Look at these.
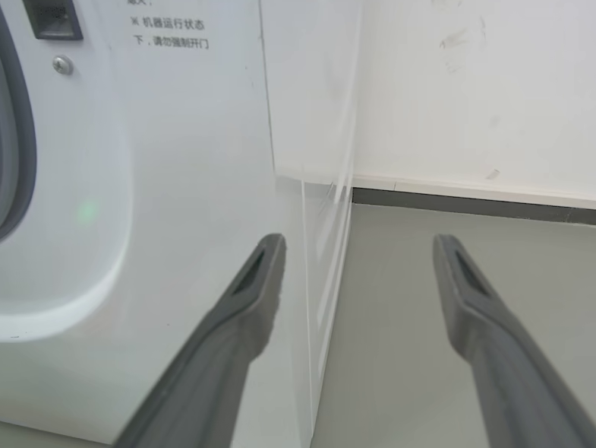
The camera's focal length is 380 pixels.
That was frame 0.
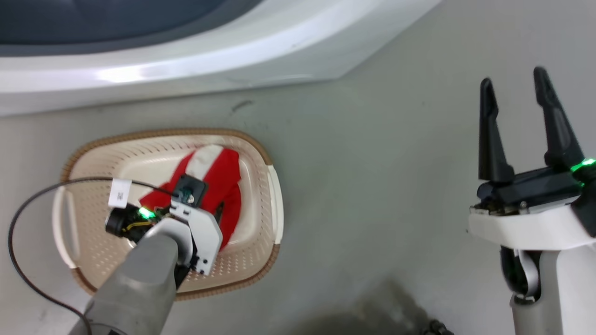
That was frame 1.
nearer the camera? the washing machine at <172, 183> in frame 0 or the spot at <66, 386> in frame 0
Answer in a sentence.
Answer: Of the washing machine at <172, 183> in frame 0 and the spot at <66, 386> in frame 0, the camera is closer to the washing machine at <172, 183> in frame 0.
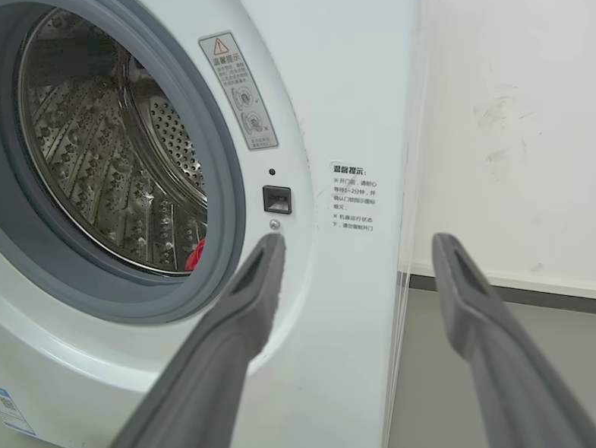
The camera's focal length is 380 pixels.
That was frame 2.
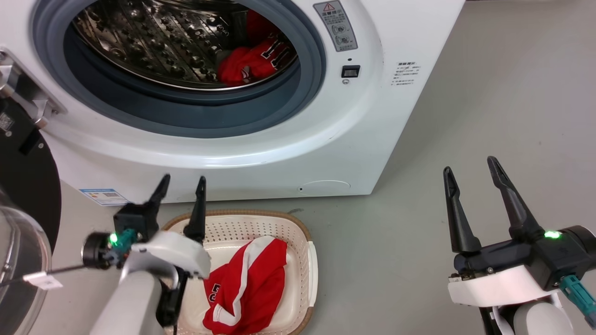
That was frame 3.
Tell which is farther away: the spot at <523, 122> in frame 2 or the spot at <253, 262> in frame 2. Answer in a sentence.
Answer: Comparing the spot at <523, 122> in frame 2 with the spot at <253, 262> in frame 2, the object at greater depth is the spot at <523, 122> in frame 2.
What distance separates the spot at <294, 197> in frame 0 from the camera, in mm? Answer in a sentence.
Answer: The distance from the camera to the spot at <294, 197> in frame 0 is 223 millimetres.
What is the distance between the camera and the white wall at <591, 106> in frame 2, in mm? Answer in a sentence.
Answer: The estimated depth of the white wall at <591, 106> in frame 2 from the camera is 649 millimetres.
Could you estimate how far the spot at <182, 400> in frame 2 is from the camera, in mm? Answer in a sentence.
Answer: The distance from the camera to the spot at <182, 400> in frame 2 is 66 millimetres.
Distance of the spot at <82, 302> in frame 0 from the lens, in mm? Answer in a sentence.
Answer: The camera is separated from the spot at <82, 302> in frame 0 by 294 millimetres.
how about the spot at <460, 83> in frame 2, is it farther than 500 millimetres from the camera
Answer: yep
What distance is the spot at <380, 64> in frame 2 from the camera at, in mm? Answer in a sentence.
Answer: As far as I can tell, the spot at <380, 64> in frame 2 is 213 millimetres from the camera.
